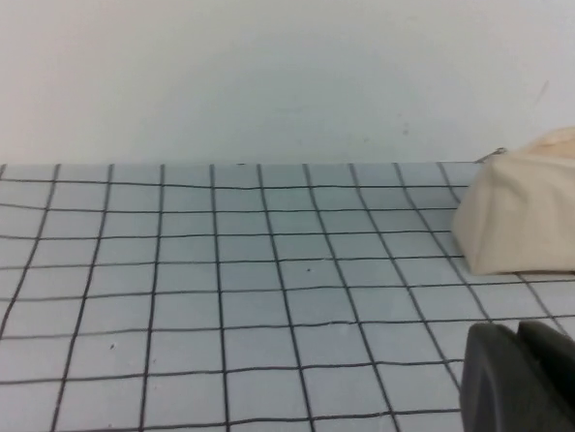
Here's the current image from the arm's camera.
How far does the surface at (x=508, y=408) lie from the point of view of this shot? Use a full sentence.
In camera coordinates, the surface at (x=508, y=408) has a depth of 0.081m.
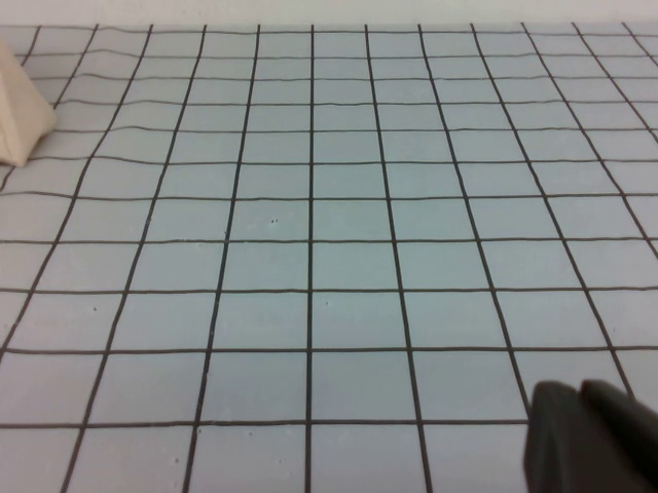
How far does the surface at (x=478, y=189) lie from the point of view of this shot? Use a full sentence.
In camera coordinates, the surface at (x=478, y=189) has a depth of 0.448m.
